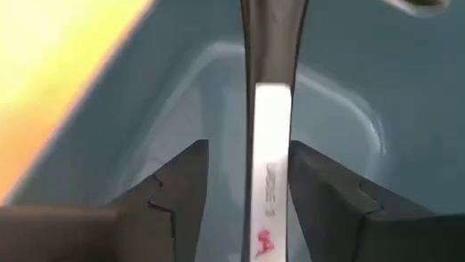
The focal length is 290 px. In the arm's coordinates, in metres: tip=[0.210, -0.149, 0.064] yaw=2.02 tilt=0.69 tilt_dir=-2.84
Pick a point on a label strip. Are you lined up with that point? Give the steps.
Label strip: pixel (271, 173)
Going straight down, the gripper lands at: (253, 151)
Gap right in the image ≈ 0.003 m
Gap up in the image ≈ -0.009 m
Image right, in the arm's axes = (cos(yaw), sin(yaw)) = (cos(2.02), sin(2.02)) = (-0.434, 0.901)
Image up, in the arm's axes = (-sin(yaw), cos(yaw)) = (-0.901, -0.434)
Move = gap right × image right + gap up × image up = 0.003 × (-0.434, 0.901) + (-0.009) × (-0.901, -0.434) = (0.007, 0.007) m
Target = tip + move = (0.210, -0.149) + (0.007, 0.007) = (0.217, -0.142) m
Length of the move = √(0.007² + 0.007²) = 0.010 m
Lined up (within 0.02 m)? 0.010 < 0.02, so yes
